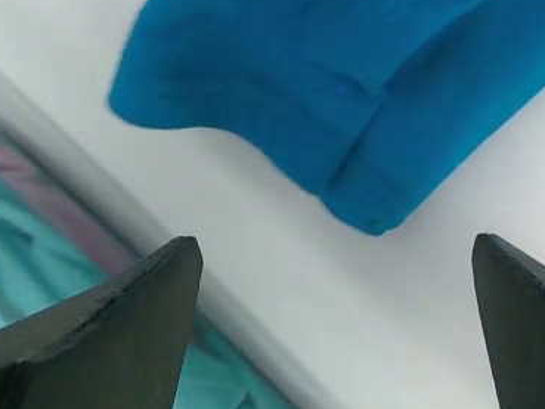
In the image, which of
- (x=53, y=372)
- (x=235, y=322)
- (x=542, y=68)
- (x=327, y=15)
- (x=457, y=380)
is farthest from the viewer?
(x=235, y=322)

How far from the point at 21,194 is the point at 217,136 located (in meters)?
0.099

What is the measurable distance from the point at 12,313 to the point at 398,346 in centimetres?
16.1

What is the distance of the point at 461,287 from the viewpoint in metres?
0.198

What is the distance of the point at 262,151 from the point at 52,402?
125 millimetres

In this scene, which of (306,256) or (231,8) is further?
(306,256)

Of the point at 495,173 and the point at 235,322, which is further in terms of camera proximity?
the point at 235,322

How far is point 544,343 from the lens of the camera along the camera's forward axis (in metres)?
0.096

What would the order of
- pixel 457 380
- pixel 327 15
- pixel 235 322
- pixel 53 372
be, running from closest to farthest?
pixel 53 372
pixel 327 15
pixel 457 380
pixel 235 322

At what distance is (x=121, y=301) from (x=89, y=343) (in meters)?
0.014

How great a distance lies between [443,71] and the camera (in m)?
0.157

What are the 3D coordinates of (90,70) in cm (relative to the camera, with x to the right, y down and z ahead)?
(-7.2, -5.4, 23.9)

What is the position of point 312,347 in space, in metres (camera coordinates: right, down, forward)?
(0.018, 0.062, 0.253)

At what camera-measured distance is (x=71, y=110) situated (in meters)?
0.257

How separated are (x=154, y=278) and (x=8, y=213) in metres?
0.164

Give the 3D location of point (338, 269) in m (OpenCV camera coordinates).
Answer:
(0.026, 0.025, 0.223)

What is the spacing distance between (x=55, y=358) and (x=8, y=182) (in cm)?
20.5

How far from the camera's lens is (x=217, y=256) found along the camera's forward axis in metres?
0.256

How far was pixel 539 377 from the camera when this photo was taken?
99mm

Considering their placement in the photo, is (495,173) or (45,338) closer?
(45,338)

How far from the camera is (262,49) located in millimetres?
180

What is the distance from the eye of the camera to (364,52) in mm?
159

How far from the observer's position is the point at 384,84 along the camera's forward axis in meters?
0.170
